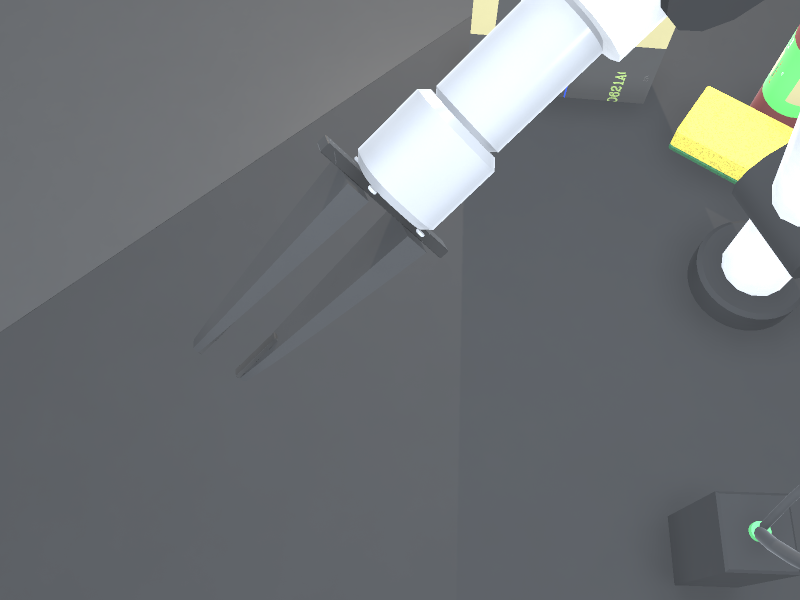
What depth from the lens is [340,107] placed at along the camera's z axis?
0.85m

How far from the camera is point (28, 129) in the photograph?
1586 mm

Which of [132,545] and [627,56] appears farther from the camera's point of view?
[627,56]

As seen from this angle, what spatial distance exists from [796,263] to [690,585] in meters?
0.27

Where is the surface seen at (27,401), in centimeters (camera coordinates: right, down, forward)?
(-34.2, 9.3, 72.3)

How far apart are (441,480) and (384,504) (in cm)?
5.4

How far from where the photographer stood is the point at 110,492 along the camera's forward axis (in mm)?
688

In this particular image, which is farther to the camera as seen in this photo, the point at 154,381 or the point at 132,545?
the point at 154,381

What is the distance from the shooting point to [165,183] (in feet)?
5.01

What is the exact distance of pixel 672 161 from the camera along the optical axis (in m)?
0.82

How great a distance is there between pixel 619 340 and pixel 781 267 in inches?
5.99

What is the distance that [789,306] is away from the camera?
0.71m

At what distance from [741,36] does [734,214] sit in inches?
9.20

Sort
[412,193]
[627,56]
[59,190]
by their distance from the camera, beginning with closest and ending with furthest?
[412,193] → [627,56] → [59,190]

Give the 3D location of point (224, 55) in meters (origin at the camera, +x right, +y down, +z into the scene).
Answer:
(-0.369, -0.514, 1.654)

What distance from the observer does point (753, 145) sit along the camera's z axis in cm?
78.4

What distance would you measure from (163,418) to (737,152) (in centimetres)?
60.9

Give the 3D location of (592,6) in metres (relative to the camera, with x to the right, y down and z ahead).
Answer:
(0.082, -0.125, 0.334)

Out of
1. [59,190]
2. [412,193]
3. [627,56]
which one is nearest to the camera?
[412,193]

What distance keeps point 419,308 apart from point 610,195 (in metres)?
0.23

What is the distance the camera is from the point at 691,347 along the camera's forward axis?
733 millimetres

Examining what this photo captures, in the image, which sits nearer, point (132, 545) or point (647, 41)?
point (132, 545)

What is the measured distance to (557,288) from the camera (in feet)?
2.49
